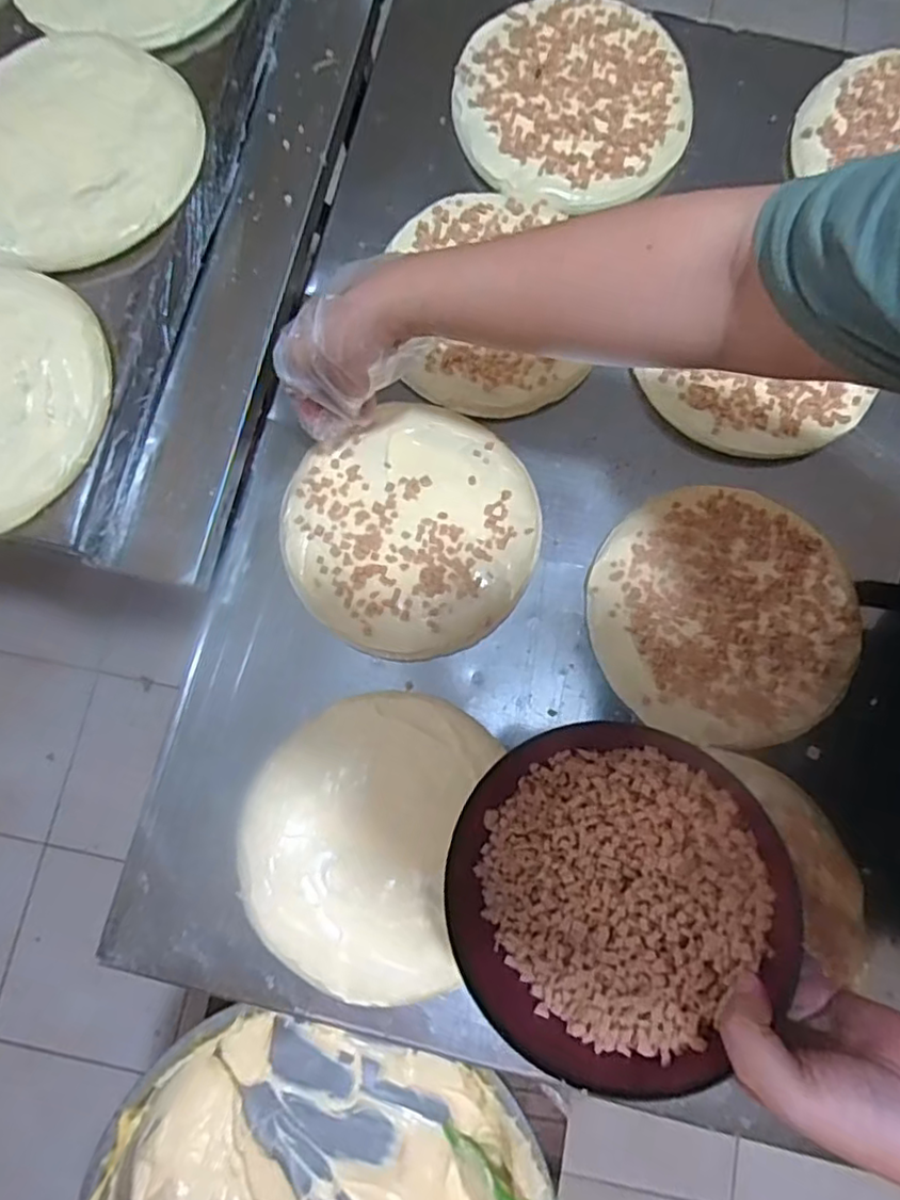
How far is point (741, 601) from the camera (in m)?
0.495
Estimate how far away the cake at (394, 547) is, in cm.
52.4
